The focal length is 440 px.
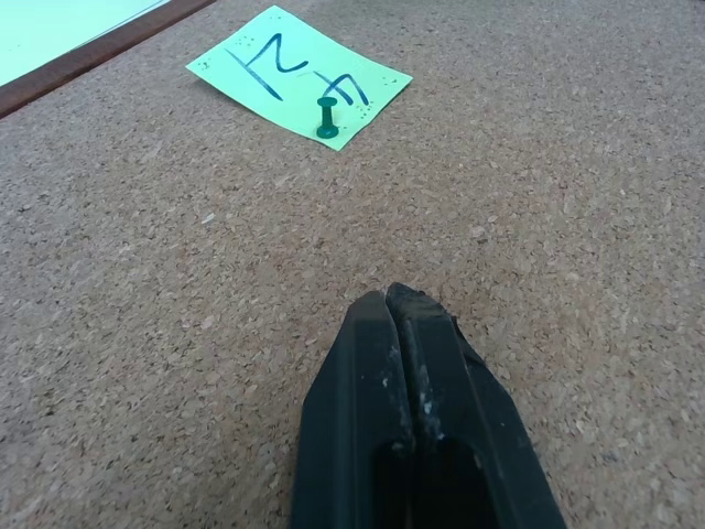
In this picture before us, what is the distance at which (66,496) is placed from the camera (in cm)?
8.4

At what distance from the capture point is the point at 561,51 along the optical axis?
17.7cm

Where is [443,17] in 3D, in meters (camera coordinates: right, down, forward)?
(0.043, -0.117, 0.200)

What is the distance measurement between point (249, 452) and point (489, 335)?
0.059 metres

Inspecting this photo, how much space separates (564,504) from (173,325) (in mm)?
93

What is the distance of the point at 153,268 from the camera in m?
0.116

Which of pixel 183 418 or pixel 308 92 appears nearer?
pixel 183 418

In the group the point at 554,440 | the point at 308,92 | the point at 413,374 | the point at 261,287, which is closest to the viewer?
the point at 413,374

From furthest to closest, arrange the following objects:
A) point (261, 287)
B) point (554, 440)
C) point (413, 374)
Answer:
point (261, 287) → point (554, 440) → point (413, 374)

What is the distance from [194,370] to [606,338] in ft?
0.314

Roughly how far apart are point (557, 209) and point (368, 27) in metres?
0.131

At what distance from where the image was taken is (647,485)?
81mm

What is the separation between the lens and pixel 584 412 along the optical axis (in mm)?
89

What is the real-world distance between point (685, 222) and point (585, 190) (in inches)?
1.09

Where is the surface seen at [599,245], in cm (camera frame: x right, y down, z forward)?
(6.7, -0.6, 11.6)

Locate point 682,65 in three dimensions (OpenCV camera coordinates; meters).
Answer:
(0.131, -0.080, 0.168)

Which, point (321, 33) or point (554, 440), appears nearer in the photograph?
point (554, 440)

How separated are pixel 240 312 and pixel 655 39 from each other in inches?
8.10

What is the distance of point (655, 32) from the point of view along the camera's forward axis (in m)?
0.184

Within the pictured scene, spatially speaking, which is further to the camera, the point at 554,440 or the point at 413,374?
the point at 554,440

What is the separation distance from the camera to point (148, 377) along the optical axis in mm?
98

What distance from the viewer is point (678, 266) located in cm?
11.1

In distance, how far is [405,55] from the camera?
180 millimetres
